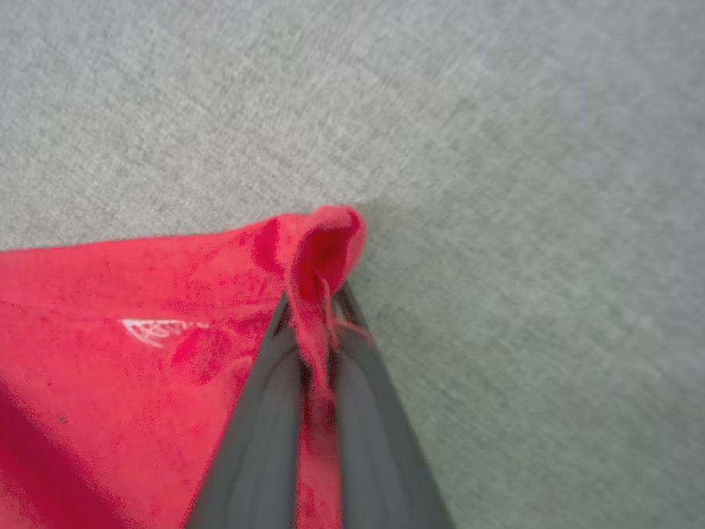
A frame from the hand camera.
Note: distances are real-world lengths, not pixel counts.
Length of the straight line joining pixel 611,1 and pixel 557,136? Tell me briefly.
3.6 centimeters or so.
How much distance separates the camera from pixel 233,295? Answer in a sentence.
It's roughly 10.3 centimeters from the lens.
Give me the range from the camera to pixel 557,136. Tell me briefly.
Approximately 9.8 centimeters.
